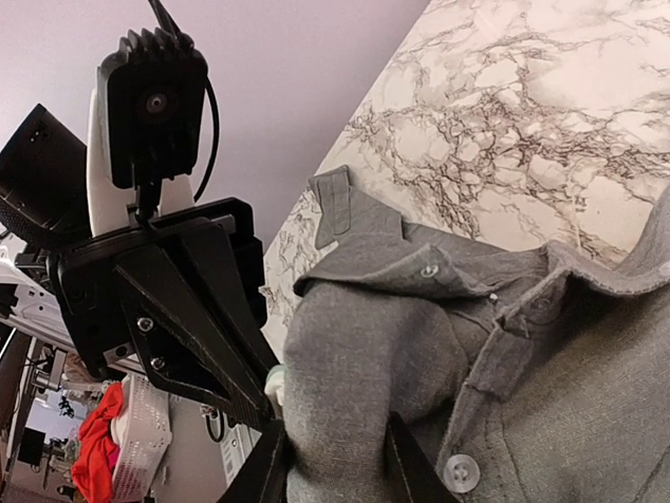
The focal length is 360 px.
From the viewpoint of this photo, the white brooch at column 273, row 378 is 99 millimeters away.
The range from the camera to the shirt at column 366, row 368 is 91 millimeters.
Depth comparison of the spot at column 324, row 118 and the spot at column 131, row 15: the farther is the spot at column 324, row 118.
